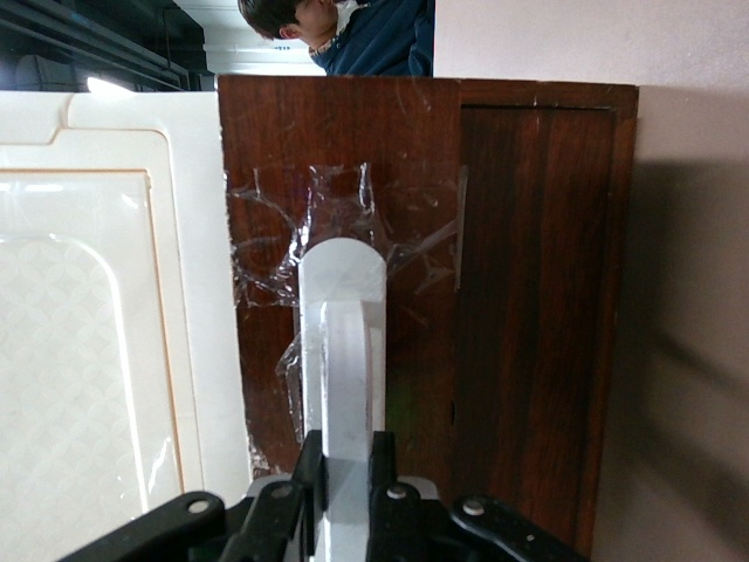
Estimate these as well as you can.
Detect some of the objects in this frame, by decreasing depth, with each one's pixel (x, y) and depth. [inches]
brown wooden cabinet: [500, 338], 9.8 in
white door panel: [121, 384], 9.8 in
clear plastic tape: [412, 217], 6.2 in

